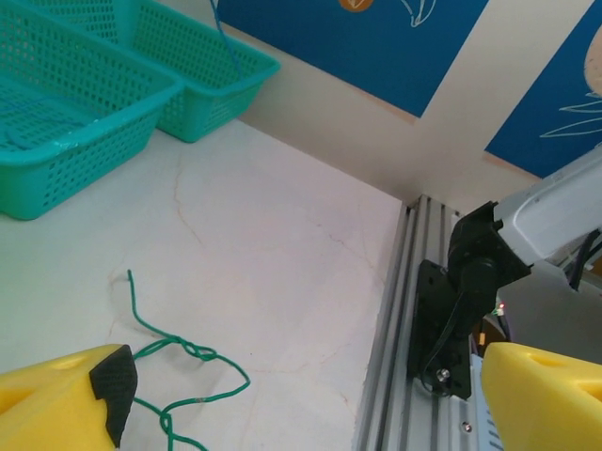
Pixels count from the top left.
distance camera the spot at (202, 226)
44.0 cm.
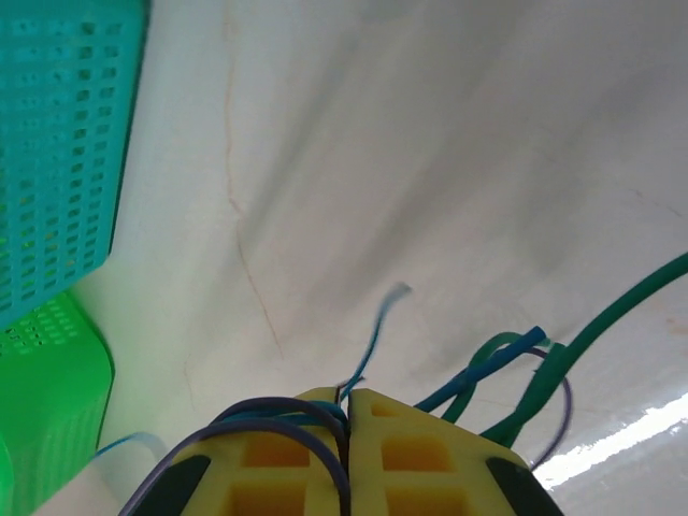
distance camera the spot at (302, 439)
6.5 cm.
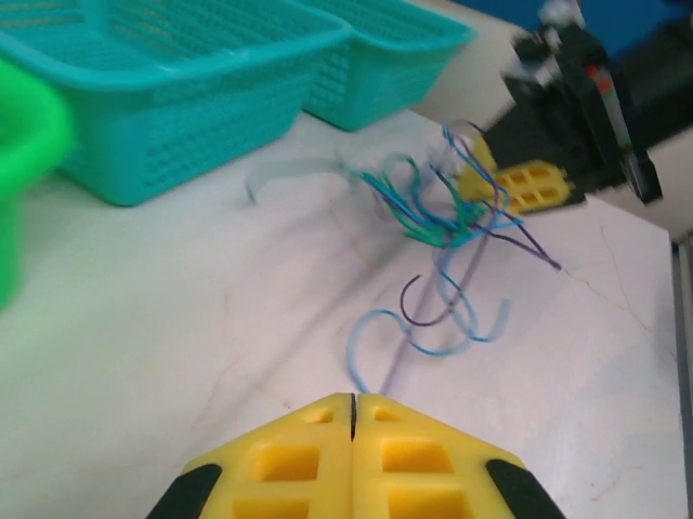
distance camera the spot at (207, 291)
24.9 cm.
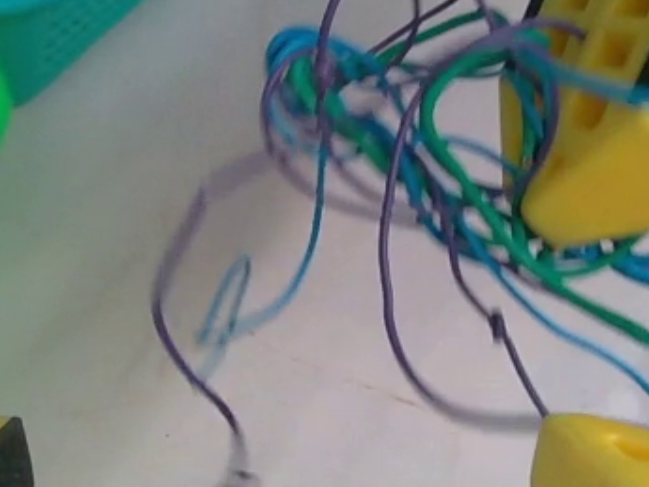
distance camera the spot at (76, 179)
36.3 cm.
